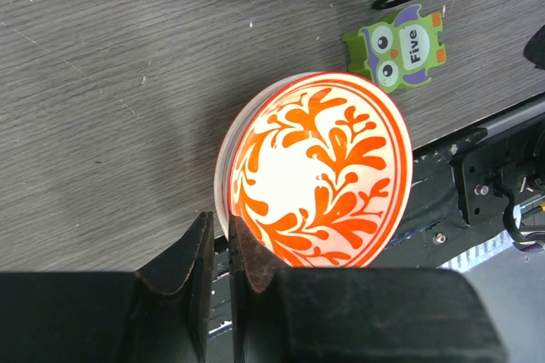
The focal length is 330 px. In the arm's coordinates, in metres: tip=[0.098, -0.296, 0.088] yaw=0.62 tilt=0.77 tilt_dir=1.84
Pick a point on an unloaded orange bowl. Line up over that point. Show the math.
Unloaded orange bowl: at (312, 179)
Spot straight below the gripper: (185, 192)
Offset right in the image ≈ 0.071 m
Offset up in the image ≈ 0.011 m
Image right, in the arm's axes = (cos(yaw), sin(yaw)) = (cos(0.62), sin(0.62)) = (0.814, 0.581)
Image up, in the arm's axes = (-sin(yaw), cos(yaw)) = (-0.581, 0.814)
Move = offset right * image right + offset up * image up = 0.071 * (0.814, 0.581) + 0.011 * (-0.581, 0.814) = (0.051, 0.050) m
New position = tip + move = (0.098, -0.296) + (0.051, 0.050) = (0.149, -0.246) m
Distance to move = sqrt(0.051^2 + 0.050^2) = 0.071 m
Lined up before moving (within 0.02 m)? 0.071 >= 0.02, so no
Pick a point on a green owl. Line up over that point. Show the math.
Green owl: at (397, 49)
Spot straight below the gripper: (185, 192)
Offset right in the image ≈ 0.144 m
Offset up in the image ≈ 0.096 m
Image right, in the arm's axes = (cos(yaw), sin(yaw)) = (cos(0.62), sin(0.62)) = (0.814, 0.581)
Image up, in the arm's axes = (-sin(yaw), cos(yaw)) = (-0.581, 0.814)
Move = offset right * image right + offset up * image up = 0.144 * (0.814, 0.581) + 0.096 * (-0.581, 0.814) = (0.061, 0.162) m
New position = tip + move = (0.098, -0.296) + (0.061, 0.162) = (0.159, -0.134) m
Distance to move = sqrt(0.061^2 + 0.162^2) = 0.173 m
Lined up before moving (within 0.02 m)? 0.173 >= 0.02, so no
